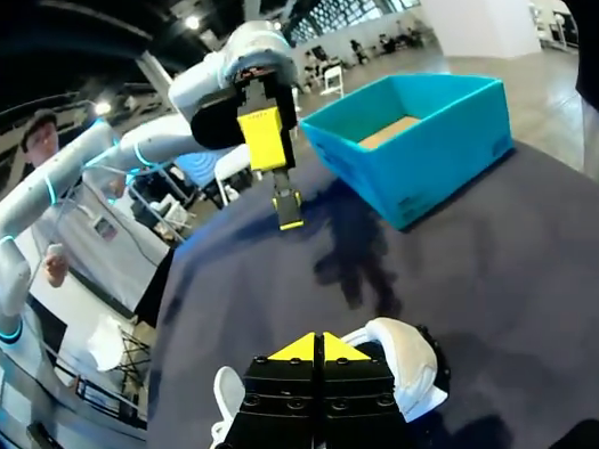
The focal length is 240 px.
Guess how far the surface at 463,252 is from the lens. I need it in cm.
24.9
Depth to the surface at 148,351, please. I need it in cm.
196.5
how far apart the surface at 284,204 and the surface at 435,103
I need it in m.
0.470
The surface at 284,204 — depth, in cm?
23.7
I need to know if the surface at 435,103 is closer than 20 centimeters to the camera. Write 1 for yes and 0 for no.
0
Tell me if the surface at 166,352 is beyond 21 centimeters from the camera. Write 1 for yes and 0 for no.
1
